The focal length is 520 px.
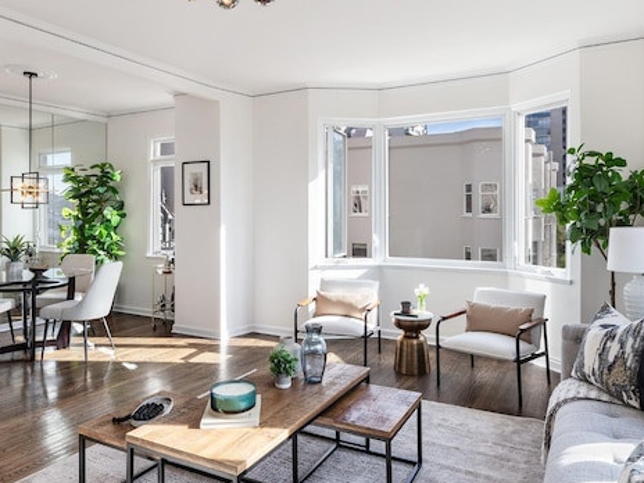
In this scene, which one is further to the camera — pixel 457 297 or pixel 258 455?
pixel 457 297

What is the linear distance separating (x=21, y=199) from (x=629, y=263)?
6.13 metres

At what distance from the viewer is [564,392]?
2.57m

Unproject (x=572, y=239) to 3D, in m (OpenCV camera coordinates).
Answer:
(1.94, -0.01, 4.01)

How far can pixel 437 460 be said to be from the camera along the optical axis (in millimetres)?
2808

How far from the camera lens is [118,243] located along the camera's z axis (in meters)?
7.13

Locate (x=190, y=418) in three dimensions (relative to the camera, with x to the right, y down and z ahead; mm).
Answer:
(-567, 767, 2205)

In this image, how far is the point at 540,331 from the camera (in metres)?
4.05

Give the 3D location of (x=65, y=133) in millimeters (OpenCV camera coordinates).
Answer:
(-3437, -1437, 6990)

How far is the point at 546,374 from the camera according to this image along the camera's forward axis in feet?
14.9

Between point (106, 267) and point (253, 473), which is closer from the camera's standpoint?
point (253, 473)

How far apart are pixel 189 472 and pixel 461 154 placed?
14.0 feet

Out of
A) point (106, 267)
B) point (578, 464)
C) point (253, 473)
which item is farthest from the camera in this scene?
point (106, 267)

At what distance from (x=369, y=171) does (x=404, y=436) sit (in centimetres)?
351

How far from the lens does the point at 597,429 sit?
6.83 feet

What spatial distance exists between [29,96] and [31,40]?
7.85 feet

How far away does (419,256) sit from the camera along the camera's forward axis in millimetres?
5852

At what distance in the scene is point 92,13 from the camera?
3.81m

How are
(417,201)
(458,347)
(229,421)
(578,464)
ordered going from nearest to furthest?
(578,464) → (229,421) → (458,347) → (417,201)

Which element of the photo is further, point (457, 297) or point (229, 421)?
point (457, 297)

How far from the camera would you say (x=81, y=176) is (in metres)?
7.02

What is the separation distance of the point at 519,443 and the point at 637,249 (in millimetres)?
1418

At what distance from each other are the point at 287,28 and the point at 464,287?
10.2 feet
